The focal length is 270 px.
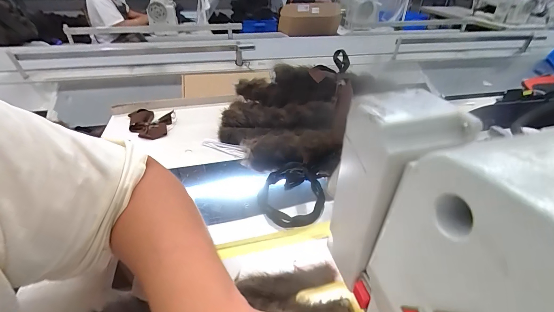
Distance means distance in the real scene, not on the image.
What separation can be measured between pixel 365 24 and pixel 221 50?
95.2 centimetres

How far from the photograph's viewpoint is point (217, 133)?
578 mm

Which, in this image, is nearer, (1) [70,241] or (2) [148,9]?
(1) [70,241]

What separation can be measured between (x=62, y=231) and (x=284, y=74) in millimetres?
418

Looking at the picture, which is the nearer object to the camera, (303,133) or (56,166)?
(56,166)

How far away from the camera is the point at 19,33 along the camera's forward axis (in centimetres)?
144.0

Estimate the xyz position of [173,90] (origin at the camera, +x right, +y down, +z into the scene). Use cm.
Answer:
(-38.7, -24.7, 100.6)

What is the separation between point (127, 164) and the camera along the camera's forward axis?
0.994 feet

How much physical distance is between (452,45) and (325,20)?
686 millimetres

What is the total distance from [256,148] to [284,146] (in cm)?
5.3

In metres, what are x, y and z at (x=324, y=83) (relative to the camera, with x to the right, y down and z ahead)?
(0.090, -0.139, 0.514)

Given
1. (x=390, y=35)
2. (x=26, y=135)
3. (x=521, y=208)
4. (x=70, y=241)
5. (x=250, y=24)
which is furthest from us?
(x=250, y=24)

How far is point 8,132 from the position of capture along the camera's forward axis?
21.1cm

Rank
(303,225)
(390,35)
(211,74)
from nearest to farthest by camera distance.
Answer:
(303,225)
(211,74)
(390,35)

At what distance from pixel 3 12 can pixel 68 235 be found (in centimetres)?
192.0

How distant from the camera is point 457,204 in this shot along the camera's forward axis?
0.09 meters

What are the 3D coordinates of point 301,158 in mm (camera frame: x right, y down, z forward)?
(44, 5, 486)

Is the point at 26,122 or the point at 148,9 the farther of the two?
the point at 148,9

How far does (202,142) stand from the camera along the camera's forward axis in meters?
0.58

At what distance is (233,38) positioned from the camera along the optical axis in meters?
1.45

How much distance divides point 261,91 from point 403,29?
4.860ft

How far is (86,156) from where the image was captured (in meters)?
0.27

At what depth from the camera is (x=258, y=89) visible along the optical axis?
1.910 ft
